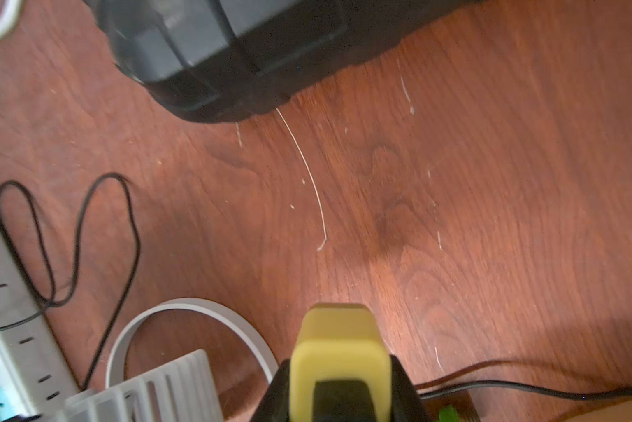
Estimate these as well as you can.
Laterally, the white power strip lies away from the gripper tips by 0.22 metres left.
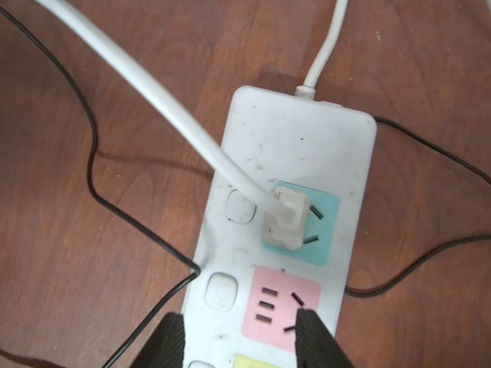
Laterally, the power strip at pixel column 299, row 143 lies away from the gripper tips by 0.03 metres right.
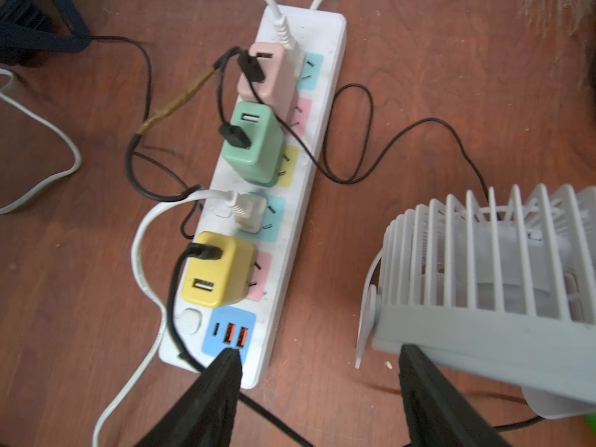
Laterally, the yellow adapter lies away from the gripper tips by 0.06 metres left.
